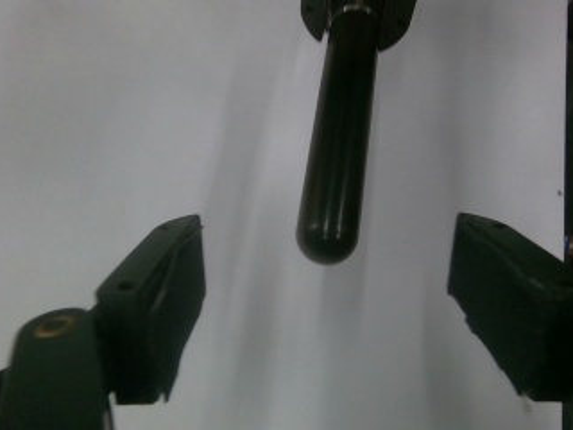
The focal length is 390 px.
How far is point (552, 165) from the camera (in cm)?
18.1
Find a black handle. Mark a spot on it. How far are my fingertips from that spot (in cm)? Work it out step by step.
Where the fingertips would meet: at (326, 237), depth ≈ 11.2 cm
Black handle: at (333, 187), depth ≈ 10.2 cm
Forward = object depth - fingertip depth = 10.2 - 11.2 = -1.0 cm
Right of the fingertips ≈ 0.1 cm
Down from the fingertips ≈ -1.4 cm
Distance = sqrt(forward^2 + right^2 + down^2) = sqrt((-1.0)^2 + 0.1^2 + (-1.4)^2) = 1.7 cm
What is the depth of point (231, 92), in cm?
18.0
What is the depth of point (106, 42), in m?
0.182
